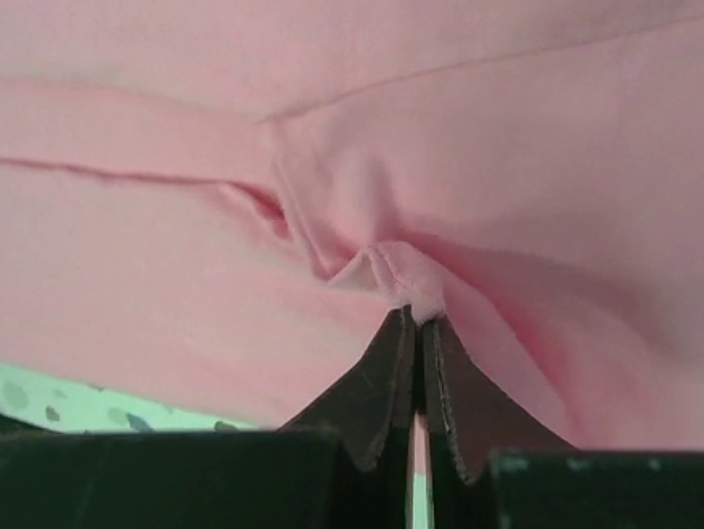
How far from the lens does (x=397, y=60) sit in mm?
143

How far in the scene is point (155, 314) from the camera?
0.24 m

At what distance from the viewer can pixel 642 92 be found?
12.7 centimetres

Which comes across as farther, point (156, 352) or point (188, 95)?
point (156, 352)

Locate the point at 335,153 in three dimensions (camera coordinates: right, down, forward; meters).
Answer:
(-0.004, -0.028, 0.163)

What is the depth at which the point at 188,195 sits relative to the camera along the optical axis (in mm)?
202

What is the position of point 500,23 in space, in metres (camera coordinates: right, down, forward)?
(0.031, -0.051, 0.129)

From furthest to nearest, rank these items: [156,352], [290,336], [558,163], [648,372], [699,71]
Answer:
[156,352]
[290,336]
[648,372]
[558,163]
[699,71]

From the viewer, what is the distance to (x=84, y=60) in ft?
0.62

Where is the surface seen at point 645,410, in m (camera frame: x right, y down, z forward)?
(0.081, 0.041, 0.168)

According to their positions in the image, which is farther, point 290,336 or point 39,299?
point 39,299

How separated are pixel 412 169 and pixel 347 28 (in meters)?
0.04

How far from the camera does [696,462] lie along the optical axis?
0.103 ft

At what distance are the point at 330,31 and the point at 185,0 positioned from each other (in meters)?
0.04

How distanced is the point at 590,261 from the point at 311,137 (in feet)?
0.25

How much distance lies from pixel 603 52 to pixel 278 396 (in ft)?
0.54

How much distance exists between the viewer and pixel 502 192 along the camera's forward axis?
0.496ft

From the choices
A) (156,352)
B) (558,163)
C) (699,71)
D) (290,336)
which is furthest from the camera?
(156,352)

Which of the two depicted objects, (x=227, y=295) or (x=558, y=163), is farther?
(x=227, y=295)

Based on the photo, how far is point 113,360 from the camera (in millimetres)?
270

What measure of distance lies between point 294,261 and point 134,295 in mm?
79

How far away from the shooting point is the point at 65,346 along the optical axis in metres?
0.28
